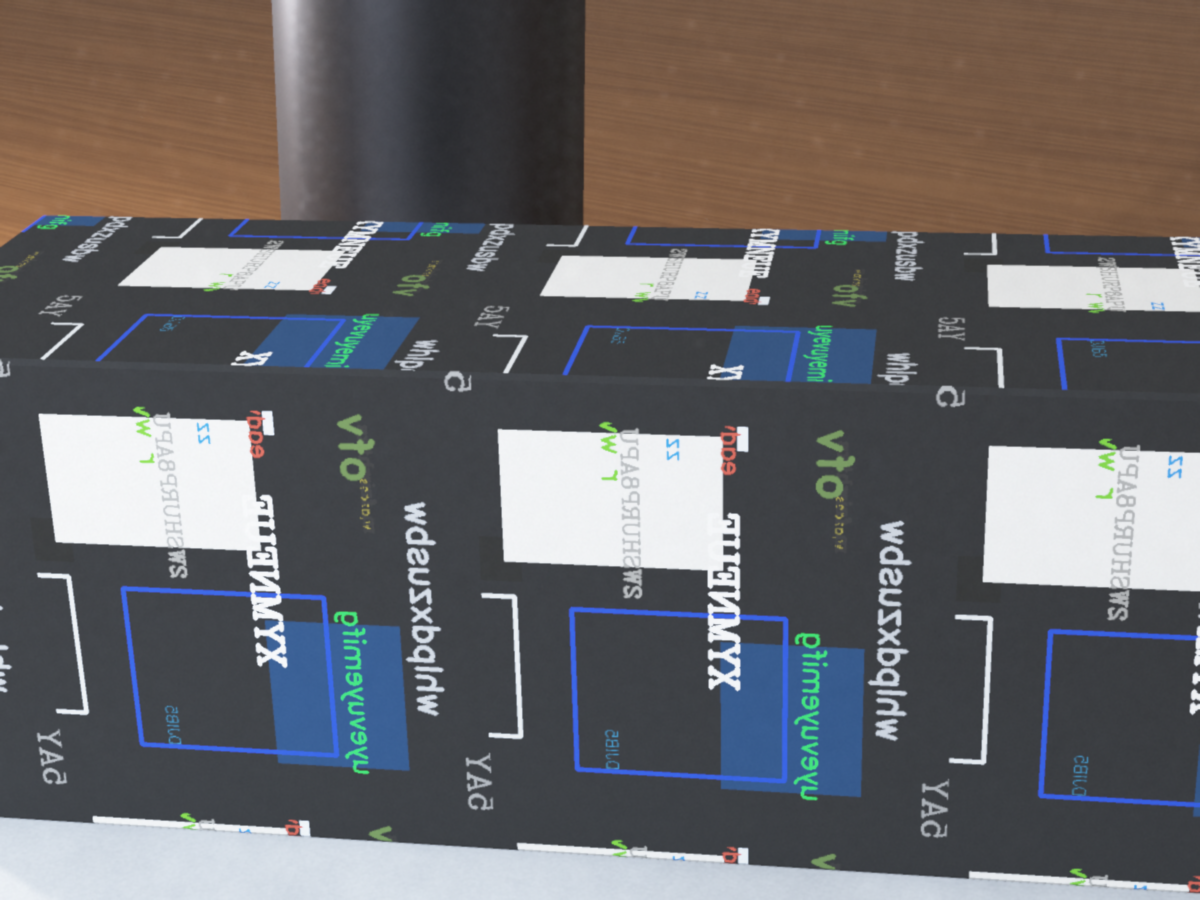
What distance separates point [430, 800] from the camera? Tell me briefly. Its depth is about 327 millimetres.
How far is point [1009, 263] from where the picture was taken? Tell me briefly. Close to 339 millimetres.
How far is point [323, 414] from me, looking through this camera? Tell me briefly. 305 millimetres or so.
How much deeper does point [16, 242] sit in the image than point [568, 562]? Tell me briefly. Just about 56 millimetres.
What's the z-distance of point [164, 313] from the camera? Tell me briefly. It's about 327 millimetres away.
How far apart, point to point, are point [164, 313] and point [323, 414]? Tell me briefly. Looks like 38 millimetres.
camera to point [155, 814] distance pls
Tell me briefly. It's about 335 millimetres away.
